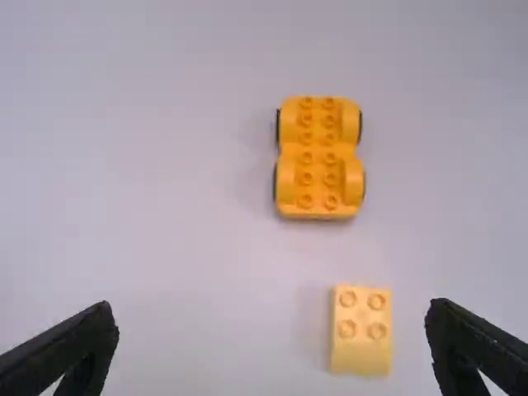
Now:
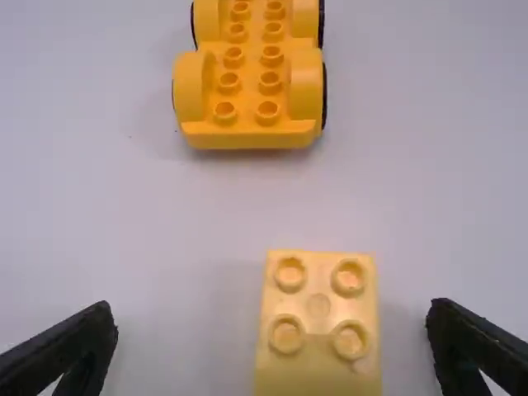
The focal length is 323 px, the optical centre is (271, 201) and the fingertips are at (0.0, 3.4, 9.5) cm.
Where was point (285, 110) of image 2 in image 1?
[340, 199]
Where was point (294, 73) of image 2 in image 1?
[347, 178]
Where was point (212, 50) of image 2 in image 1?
[294, 153]
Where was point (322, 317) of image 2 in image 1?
[364, 320]
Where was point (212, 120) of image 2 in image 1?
[299, 205]
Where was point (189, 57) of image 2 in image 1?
[286, 166]
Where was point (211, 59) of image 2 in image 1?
[296, 163]
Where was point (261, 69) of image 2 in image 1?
[325, 170]
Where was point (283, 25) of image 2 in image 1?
[336, 135]
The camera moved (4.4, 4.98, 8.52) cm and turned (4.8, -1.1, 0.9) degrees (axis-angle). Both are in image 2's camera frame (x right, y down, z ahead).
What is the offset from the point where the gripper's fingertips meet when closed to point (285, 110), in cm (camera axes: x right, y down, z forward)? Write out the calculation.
Match in image 1: (340, 199)
Lens distortion: small
Without the rotation = (340, 199) rotated by (-4.8, 1.1, -0.9) degrees = (347, 225)
Parallax in y = 225 - 110 = 115 px
Pixels from centre = 225 - 201 = 24 px
Depth = (focal length * move down - pixels from centre * move ahead) / parallax = (323 * 4.98 - 24 * 8.52) / 115 = (1608.54 - 204.48) / 115 = 1404.06 / 115 = 12.2 cm
Right of the camera = (x - centre x) * depth / focal length = (285 - 271) * 12.2 / 323 = 0.5 cm
Down from the camera = (y - centre y) * depth / focal length = (110 - 201) * 12.2 / 323 = -3.4 cm
From the fingertips = (right, down, depth) - fingertips = (0.5, -3.4, 12.2) - (0.0, 3.4, 9.5) = (0.5, -6.8, 2.7) cm
Would closing now pinch that exact spot? no
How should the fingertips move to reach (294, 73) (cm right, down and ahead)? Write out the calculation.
Match in image 1: (347, 178)
Lens distortion: small
Without the rotation = (347, 178) rotated by (-4.8, 1.1, -0.9) degrees = (353, 204)
Parallax in y = 204 - 73 = 131 px
Pixels from centre = 204 - 201 = 3 px
Depth = (focal length * move down - pixels from centre * move ahead) / parallax = (323 * 4.98 - 3 * 8.52) / 131 = (1608.54 - 25.56) / 131 = 1582.98 / 131 = 12.1 cm
Right of the camera = (x - centre x) * depth / focal length = (294 - 271) * 12.1 / 323 = 0.9 cm
Down from the camera = (y - centre y) * depth / focal length = (73 - 201) * 12.1 / 323 = -4.8 cm
From the fingertips = (right, down, depth) - fingertips = (0.9, -4.8, 12.1) - (0.0, 3.4, 9.5) = (0.9, -8.2, 2.6) cm
Would closing now pinch that exact spot? no
